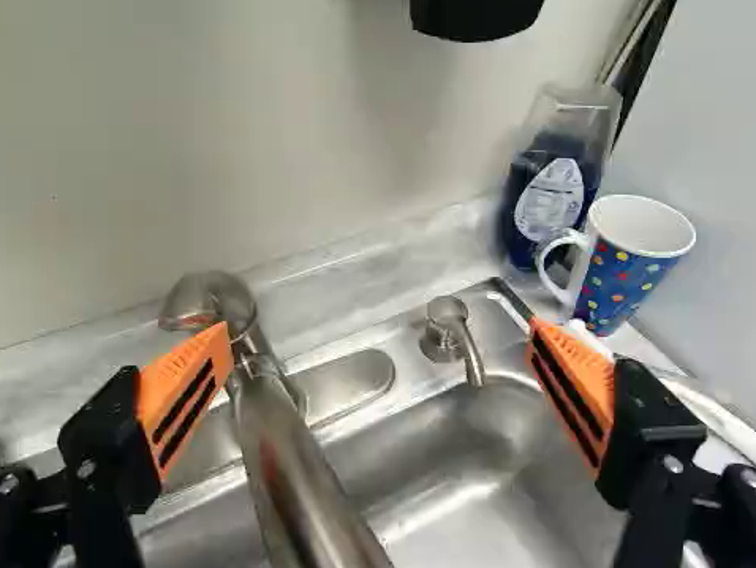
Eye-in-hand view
If a robot told to pick up whichever of the blue soap bottle at (567, 138) or the faucet is on the right grabbed the wrong one, which did it grab?
a) the blue soap bottle
b) the faucet
-> b
Lowering the maximum range of a depth filter until one of the faucet or the blue soap bottle at (567, 138) is dropped, which goes first?
a) the faucet
b) the blue soap bottle
-> b
Suppose the image is rotated so its right edge becomes the top edge. Would the faucet be below or above the blue soap bottle at (567, 138)?
a) below
b) above
-> a
